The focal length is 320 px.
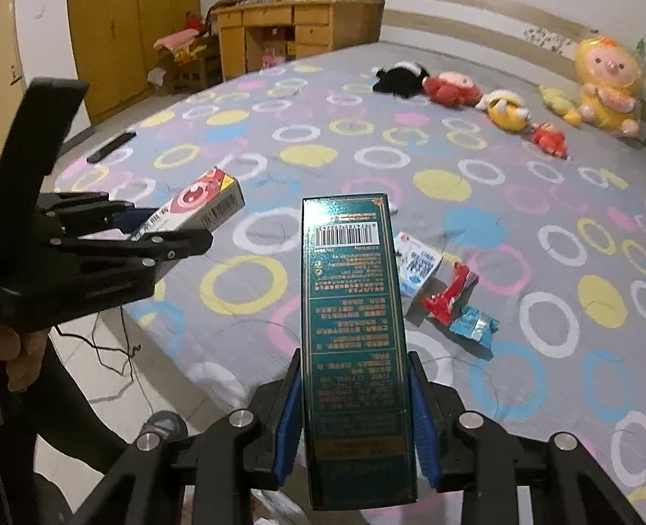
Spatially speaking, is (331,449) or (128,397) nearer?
(331,449)

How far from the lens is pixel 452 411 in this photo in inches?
2.95

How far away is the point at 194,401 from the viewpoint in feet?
2.38

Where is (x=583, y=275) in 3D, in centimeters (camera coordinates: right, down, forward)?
(42.5, 1.5, 39.7)

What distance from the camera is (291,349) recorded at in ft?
1.09

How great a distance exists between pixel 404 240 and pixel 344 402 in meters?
0.32

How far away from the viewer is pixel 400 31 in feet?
5.36

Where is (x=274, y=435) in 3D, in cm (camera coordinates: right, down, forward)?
(-1.3, 4.2, 7.0)

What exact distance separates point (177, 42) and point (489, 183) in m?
2.99

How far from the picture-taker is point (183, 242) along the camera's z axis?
0.19m

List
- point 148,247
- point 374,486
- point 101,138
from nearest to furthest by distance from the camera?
point 374,486, point 148,247, point 101,138

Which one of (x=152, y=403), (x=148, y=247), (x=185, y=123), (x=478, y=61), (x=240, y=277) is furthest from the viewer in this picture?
(x=478, y=61)

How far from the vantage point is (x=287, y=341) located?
33.8 cm

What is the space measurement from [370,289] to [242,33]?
2.51m

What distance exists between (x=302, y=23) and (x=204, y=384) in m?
2.03

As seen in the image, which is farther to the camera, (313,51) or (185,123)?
(313,51)

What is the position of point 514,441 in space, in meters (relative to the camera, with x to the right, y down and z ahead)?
(0.046, 0.043, 0.059)

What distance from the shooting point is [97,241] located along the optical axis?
0.446 feet

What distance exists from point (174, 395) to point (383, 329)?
2.701ft

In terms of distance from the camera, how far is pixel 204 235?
204mm

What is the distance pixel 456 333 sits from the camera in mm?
342

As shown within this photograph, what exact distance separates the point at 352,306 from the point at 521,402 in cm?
29.4

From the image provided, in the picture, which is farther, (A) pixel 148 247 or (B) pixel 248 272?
(B) pixel 248 272
